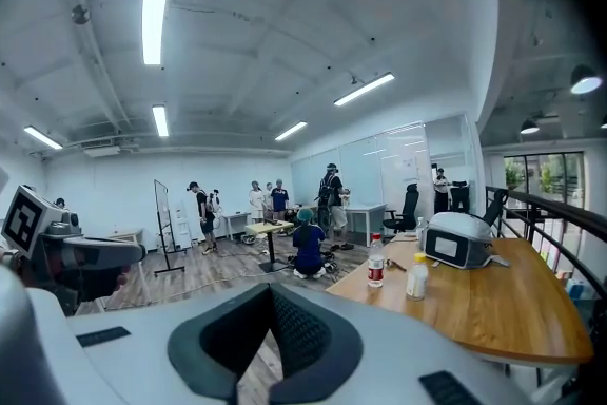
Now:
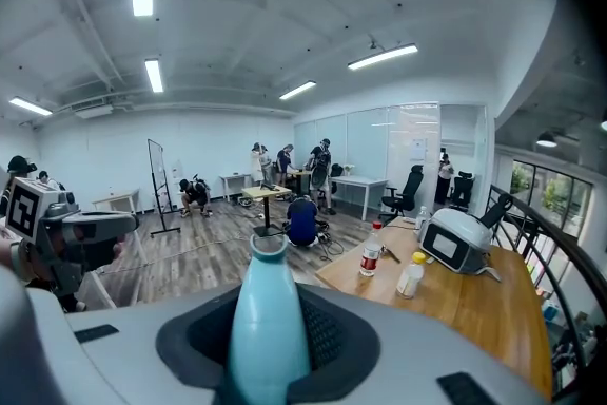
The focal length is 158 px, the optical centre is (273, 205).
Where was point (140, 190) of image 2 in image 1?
[144, 230]
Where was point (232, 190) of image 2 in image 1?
[235, 229]
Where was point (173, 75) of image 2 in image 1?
[177, 121]
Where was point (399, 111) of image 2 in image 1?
[387, 137]
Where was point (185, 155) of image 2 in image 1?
[189, 197]
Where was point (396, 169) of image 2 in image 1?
[392, 191]
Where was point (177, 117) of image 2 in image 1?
[181, 160]
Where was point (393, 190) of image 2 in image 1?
[393, 212]
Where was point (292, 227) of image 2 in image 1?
[298, 254]
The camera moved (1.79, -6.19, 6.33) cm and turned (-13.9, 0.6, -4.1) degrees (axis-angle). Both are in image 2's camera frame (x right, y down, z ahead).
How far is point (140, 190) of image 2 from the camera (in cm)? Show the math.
In image 1: (144, 230)
Lens distortion: too large to triangulate
Estimated depth ≈ 365.9 cm
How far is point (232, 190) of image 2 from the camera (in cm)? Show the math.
In image 1: (235, 229)
Lens distortion: small
Corrected for the turn = (235, 229) rotated by (13.9, -0.6, 4.1) degrees = (233, 188)
Shift in y = 188 - 190 = -2 px, too small to triangulate
Estimated depth ≈ 500.3 cm
